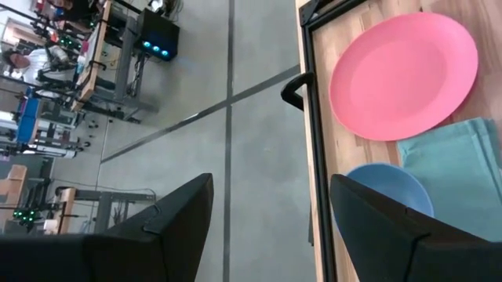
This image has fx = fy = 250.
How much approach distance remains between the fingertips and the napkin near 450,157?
271 millimeters along the approach axis.
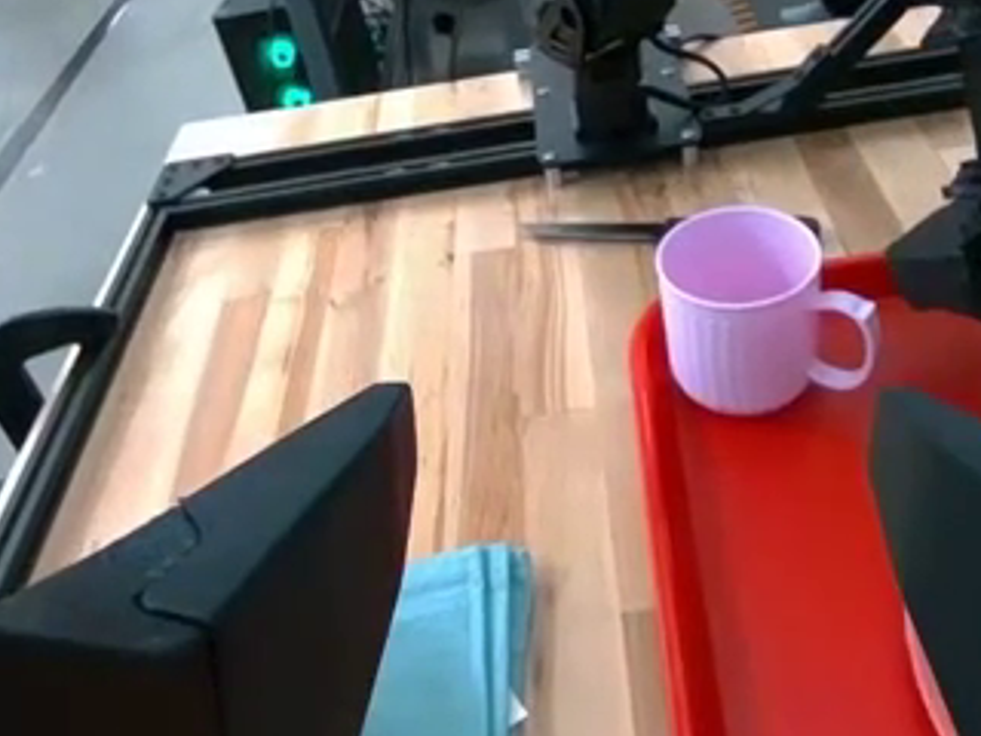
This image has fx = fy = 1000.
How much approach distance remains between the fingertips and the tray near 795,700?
244 millimeters along the approach axis.
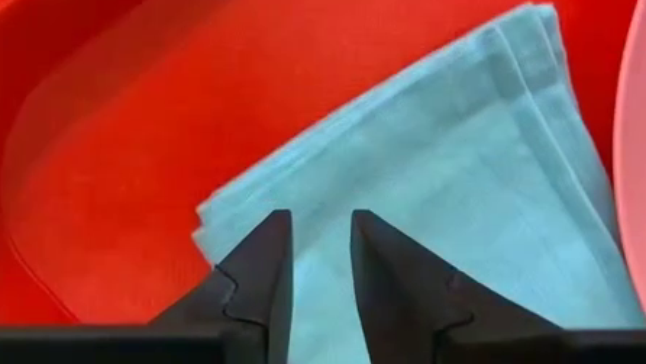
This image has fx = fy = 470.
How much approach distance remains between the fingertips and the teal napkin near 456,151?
50 millimeters along the approach axis.
